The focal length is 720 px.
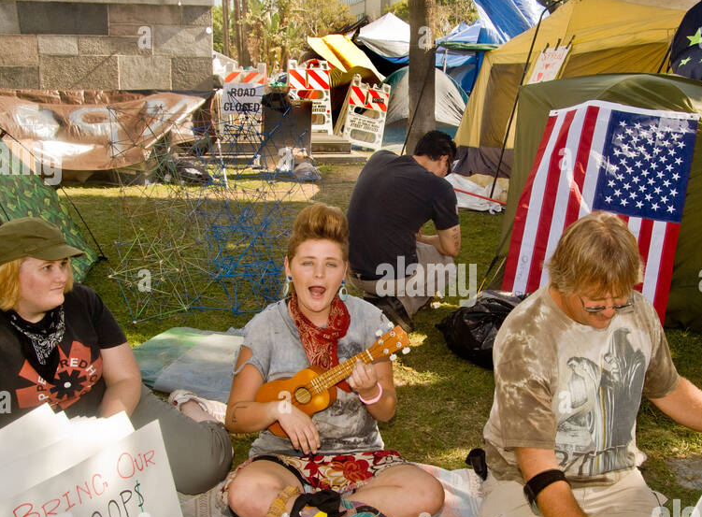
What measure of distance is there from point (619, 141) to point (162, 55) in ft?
34.8

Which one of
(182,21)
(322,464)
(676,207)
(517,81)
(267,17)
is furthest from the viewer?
(267,17)

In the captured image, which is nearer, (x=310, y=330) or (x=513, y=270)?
(x=310, y=330)

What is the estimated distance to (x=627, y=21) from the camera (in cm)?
923

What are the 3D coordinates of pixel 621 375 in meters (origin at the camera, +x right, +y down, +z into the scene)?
(1.06, 0.45, 2.69)

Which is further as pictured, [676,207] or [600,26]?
[600,26]

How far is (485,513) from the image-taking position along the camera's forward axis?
284 cm

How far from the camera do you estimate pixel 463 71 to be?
1638 centimetres

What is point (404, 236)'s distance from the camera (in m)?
6.04

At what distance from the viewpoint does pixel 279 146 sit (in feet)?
54.1

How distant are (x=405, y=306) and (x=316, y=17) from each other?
62622 millimetres

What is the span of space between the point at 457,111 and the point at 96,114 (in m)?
7.41

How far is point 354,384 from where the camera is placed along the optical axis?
3.05m

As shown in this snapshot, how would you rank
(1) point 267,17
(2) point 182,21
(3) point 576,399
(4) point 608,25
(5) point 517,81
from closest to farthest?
(3) point 576,399
(4) point 608,25
(5) point 517,81
(2) point 182,21
(1) point 267,17

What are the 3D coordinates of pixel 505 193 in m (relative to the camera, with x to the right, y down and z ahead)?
(2.52, -1.06, 11.60)

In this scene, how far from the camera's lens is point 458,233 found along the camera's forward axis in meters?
6.24

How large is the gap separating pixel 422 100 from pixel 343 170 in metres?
3.53

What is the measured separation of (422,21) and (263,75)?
6.55 m

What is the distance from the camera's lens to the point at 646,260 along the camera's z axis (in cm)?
548

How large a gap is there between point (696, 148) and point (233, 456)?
14.7 ft

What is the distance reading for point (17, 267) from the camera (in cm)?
304

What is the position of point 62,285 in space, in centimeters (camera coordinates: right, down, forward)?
(-118, 12, 310)

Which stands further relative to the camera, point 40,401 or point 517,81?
point 517,81
